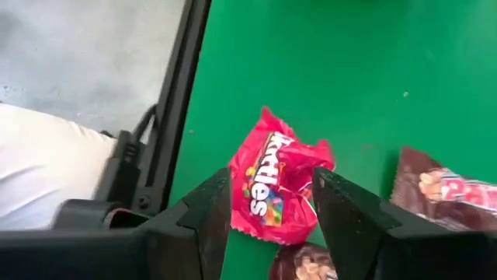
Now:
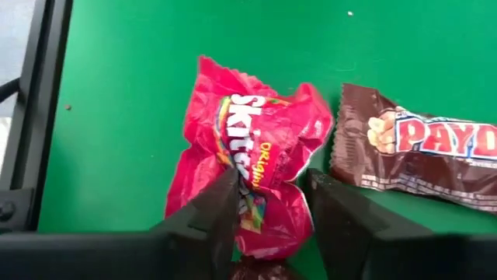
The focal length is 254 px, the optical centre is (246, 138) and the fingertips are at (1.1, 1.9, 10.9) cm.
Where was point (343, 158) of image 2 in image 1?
[400, 199]
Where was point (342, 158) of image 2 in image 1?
[399, 199]
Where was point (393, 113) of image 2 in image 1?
[440, 172]
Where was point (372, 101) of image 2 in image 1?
[423, 161]
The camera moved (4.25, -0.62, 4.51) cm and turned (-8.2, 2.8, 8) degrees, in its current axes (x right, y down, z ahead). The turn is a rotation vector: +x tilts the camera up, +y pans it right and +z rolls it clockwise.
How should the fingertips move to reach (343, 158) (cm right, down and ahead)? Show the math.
In image 1: (400, 199)
Lens distortion: small
Corrected for the turn = (400, 199) rotated by (8.2, -2.8, -8) degrees = (385, 141)
Disparity in x = 385 - 343 = 42 px
Pixels from centre = 385 - 246 = 139 px
Depth = (focal length * move right - pixels from centre * move ahead) / disparity = (254 * 4.25 - 139 * 4.51) / 42 = (1079.5 - 626.89) / 42 = 452.61 / 42 = 10.8 cm
Right of the camera = (x - centre x) * depth / focal length = (343 - 246) * 10.8 / 254 = 4.1 cm
Down from the camera = (y - centre y) * depth / focal length = (158 - 138) * 10.8 / 254 = 0.9 cm
Offset = (right, down, depth) - fingertips = (4.1, 0.9, 10.8) - (1.1, 1.9, 10.9) = (3.0, -1.0, -0.1) cm
Between the fingers? maybe
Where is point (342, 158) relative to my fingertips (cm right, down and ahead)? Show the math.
In image 1: (399, 199)
Lens distortion: small
Corrected for the turn = (399, 199) rotated by (8.2, -2.8, -8) degrees = (384, 141)
Disparity in x = 384 - 342 = 42 px
Pixels from centre = 384 - 246 = 138 px
Depth = (focal length * move right - pixels from centre * move ahead) / disparity = (254 * 4.25 - 138 * 4.51) / 42 = (1079.5 - 622.38) / 42 = 457.12 / 42 = 10.9 cm
Right of the camera = (x - centre x) * depth / focal length = (342 - 246) * 10.9 / 254 = 4.1 cm
Down from the camera = (y - centre y) * depth / focal length = (158 - 138) * 10.9 / 254 = 0.9 cm
Offset = (right, down, depth) - fingertips = (4.1, 0.9, 10.9) - (1.1, 1.9, 10.9) = (3.0, -1.0, 0.0) cm
Between the fingers? maybe
